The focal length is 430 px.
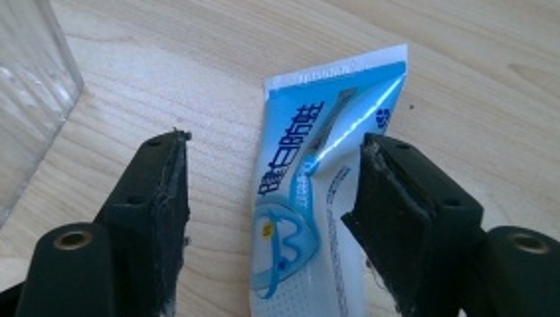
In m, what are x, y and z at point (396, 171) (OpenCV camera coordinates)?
(0.023, 0.003, 0.089)

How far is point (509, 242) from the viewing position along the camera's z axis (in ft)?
0.235

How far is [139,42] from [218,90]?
40 millimetres

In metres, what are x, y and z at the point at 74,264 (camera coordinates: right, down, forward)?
(-0.030, 0.016, 0.061)

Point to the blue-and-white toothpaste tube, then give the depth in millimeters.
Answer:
[309, 242], 121 millimeters

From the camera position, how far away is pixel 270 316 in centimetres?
11.8

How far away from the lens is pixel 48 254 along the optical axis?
62 mm

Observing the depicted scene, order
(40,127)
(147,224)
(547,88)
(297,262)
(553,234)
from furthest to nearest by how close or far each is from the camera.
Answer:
1. (547,88)
2. (553,234)
3. (40,127)
4. (297,262)
5. (147,224)

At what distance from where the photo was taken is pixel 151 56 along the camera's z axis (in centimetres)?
17.3

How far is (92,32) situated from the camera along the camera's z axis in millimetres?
173

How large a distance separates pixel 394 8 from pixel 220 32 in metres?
0.080

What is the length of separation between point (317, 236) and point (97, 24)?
12.9cm

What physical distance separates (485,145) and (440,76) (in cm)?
3.4

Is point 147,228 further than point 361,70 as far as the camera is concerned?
No

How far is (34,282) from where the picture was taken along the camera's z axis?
57 millimetres

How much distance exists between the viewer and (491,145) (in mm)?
183

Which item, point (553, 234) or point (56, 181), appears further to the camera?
point (553, 234)

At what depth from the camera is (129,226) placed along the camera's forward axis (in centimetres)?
7.2
